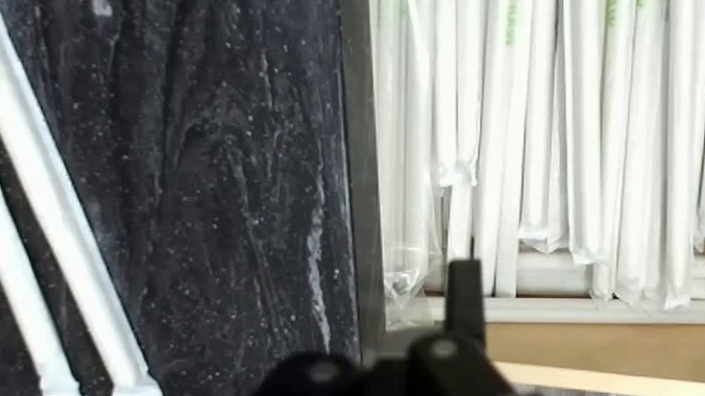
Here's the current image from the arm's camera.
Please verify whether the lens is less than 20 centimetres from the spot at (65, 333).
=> no
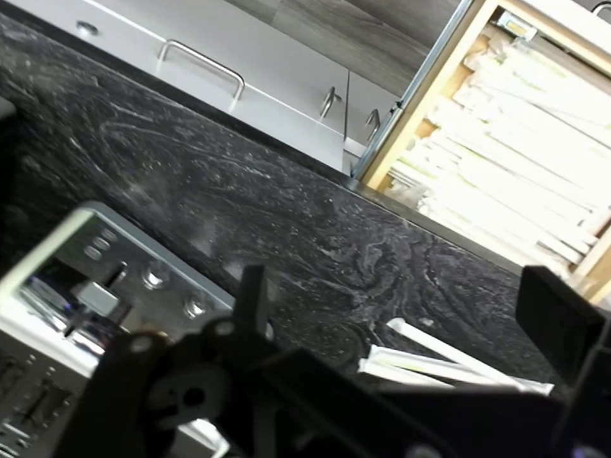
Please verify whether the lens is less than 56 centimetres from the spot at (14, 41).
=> yes
